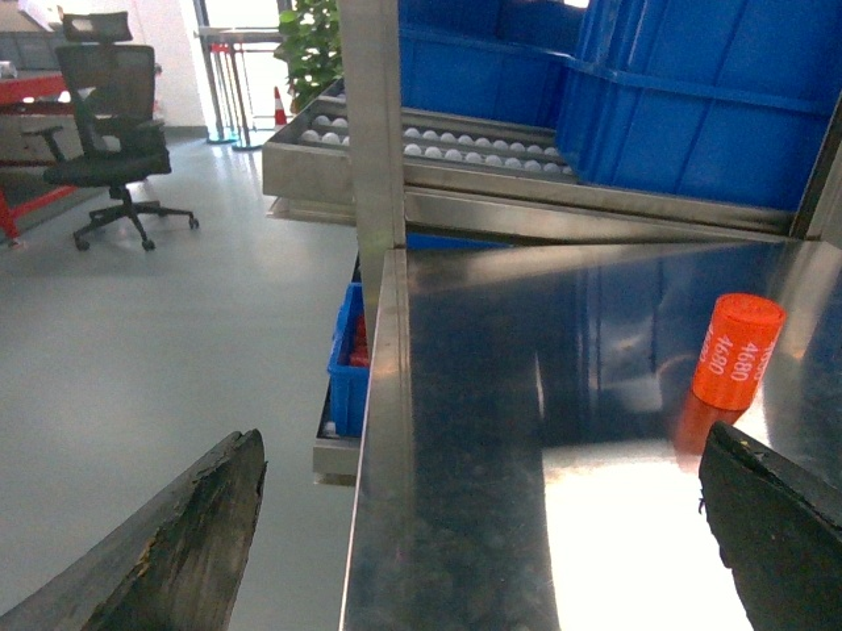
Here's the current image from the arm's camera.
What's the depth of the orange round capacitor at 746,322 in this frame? Somewhere near 38.4 centimetres.
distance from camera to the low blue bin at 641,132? 76.4 centimetres.
